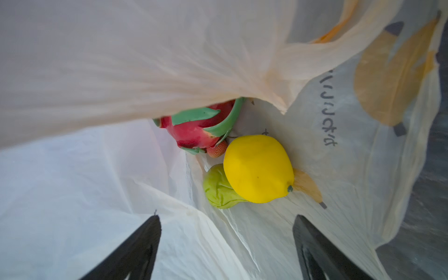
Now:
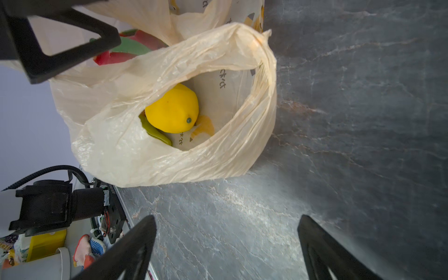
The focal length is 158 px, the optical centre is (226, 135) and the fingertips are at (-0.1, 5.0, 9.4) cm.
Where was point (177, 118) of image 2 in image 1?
[274, 192]
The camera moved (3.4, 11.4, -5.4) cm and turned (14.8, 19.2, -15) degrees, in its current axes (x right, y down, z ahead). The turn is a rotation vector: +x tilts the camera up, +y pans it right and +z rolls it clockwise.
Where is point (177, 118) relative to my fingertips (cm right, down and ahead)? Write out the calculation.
In image 1: (274, 192)
Lens distortion: small
Corrected for the turn = (274, 192) rotated by (-14.8, -19.2, 15) degrees = (199, 246)
Shift in y = 246 − 118 = 128 px
Pixels from centre = 246 − 135 = 111 px
Depth = (focal length × move down − pixels from centre × move ahead) / shift = (158 × 11.4 − 111 × (-5.4)) / 128 = (1801.2 − (-599.4)) / 128 = 2400.6 / 128 = 18.8 cm
Right of the camera ≈ -5.8 cm
Down from the camera ≈ -1.8 cm
From the fingertips = (right, down, depth) − fingertips = (-5.8, -1.8, 18.8) − (-0.1, 5.0, 9.4) = (-5.7, -6.8, 9.4) cm
Between the fingers? no
